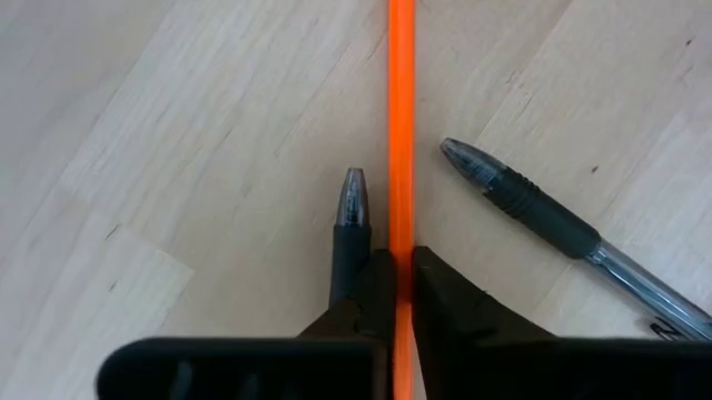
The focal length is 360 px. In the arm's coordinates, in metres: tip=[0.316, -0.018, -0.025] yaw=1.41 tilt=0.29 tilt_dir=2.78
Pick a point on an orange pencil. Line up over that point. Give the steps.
Orange pencil: pixel (406, 100)
Where the gripper would land: (392, 266)
Offset right in the image ≈ 0.002 m
Offset up in the image ≈ 0.047 m
Image right, in the arm's axes = (cos(yaw), sin(yaw)) = (cos(1.41), sin(1.41)) = (0.160, 0.987)
Image up, in the arm's axes = (-sin(yaw), cos(yaw)) = (-0.987, 0.160)
Move = offset right × image right + offset up × image up = 0.002 × (0.160, 0.987) + 0.047 × (-0.987, 0.160) = (-0.046, 0.009) m
Goal = tip + move = (0.316, -0.018) + (-0.046, 0.009) = (0.270, -0.009) m
Length of the move = √((-0.046)² + 0.009²) = 0.047 m
Lined up to begin with (within 0.02 m)? 0.047 ≥ 0.02, so no
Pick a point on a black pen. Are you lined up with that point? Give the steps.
Black pen: pixel (349, 253)
Where the gripper would land: (392, 266)
Offset right in the image ≈ -0.013 m
Offset up in the image ≈ 0.007 m
Image right, in the arm's axes = (cos(yaw), sin(yaw)) = (cos(1.41), sin(1.41)) = (0.160, 0.987)
Image up, in the arm's axes = (-sin(yaw), cos(yaw)) = (-0.987, 0.160)
Move = offset right × image right + offset up × image up = -0.013 × (0.160, 0.987) + 0.007 × (-0.987, 0.160) = (-0.009, -0.012) m
Goal = tip + move = (0.316, -0.018) + (-0.009, -0.012) = (0.307, -0.030) m
Length of the move = √((-0.009)² + (-0.012)²) = 0.015 m
Lined up (within 0.02 m)? 0.015 < 0.02, so yes
